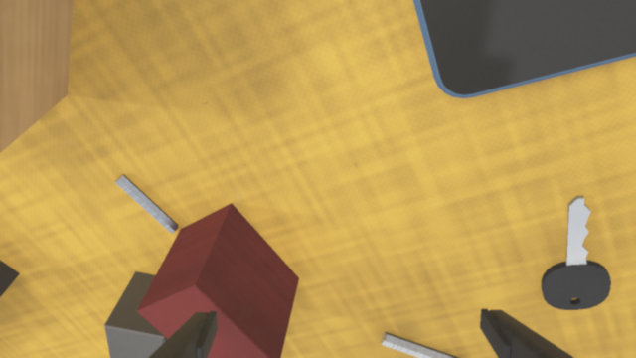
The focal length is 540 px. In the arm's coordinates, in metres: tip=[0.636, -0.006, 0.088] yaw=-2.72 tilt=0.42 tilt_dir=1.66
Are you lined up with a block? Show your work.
Block: pixel (225, 283)
Spot straight below the gripper: (359, 227)
Gap right in the picture ≈ -0.045 m
Gap up in the picture ≈ -0.002 m
Picture right, in the arm's axes = (cos(yaw), sin(yaw)) = (cos(-2.72), sin(-2.72)) = (-0.912, -0.409)
Picture up, in the arm's axes = (-sin(yaw), cos(yaw)) = (0.409, -0.912)
Move = gap right · picture right + gap up · picture up = -0.045 · (-0.912, -0.409) + (-0.002) · (0.409, -0.912) = (0.040, 0.020) m
Target = tip + move = (0.636, -0.006) + (0.040, 0.020) = (0.676, 0.014) m
Length of the move = √(0.040² + 0.020²) = 0.045 m
Lined up (within 0.02 m)? 0.045 ≥ 0.02, so no
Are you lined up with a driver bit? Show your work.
Driver bit: pixel (146, 203)
Spot straight below the gripper: (359, 227)
Gap right in the picture ≈ -0.084 m
Gap up in the picture ≈ 0.006 m
Picture right, in the arm's axes = (cos(yaw), sin(yaw)) = (cos(-2.72), sin(-2.72)) = (-0.912, -0.409)
Picture up, in the arm's axes = (-sin(yaw), cos(yaw)) = (0.409, -0.912)
Move = gap right · picture right + gap up · picture up = -0.084 · (-0.912, -0.409) + 0.006 · (0.409, -0.912) = (0.079, 0.029) m
Target = tip + move = (0.636, -0.006) + (0.079, 0.029) = (0.715, 0.023) m
Length of the move = √(0.079² + 0.029²) = 0.084 m
Lined up (within 0.02 m)? 0.084 ≥ 0.02, so no
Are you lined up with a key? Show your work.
Key: pixel (575, 268)
Spot straight below the gripper: (359, 227)
Gap right in the picture ≈ 0.083 m
Gap up in the picture ≈ -0.009 m
Picture right, in the arm's axes = (cos(yaw), sin(yaw)) = (cos(-2.72), sin(-2.72)) = (-0.912, -0.409)
Picture up, in the arm's axes = (-sin(yaw), cos(yaw)) = (0.409, -0.912)
Move = gap right · picture right + gap up · picture up = 0.083 · (-0.912, -0.409) + (-0.009) · (0.409, -0.912) = (-0.079, -0.026) m
Target = tip + move = (0.636, -0.006) + (-0.079, -0.026) = (0.557, -0.032) m
Length of the move = √((-0.079)² + (-0.026)²) = 0.083 m
Lined up (within 0.02 m)? 0.083 ≥ 0.02, so no
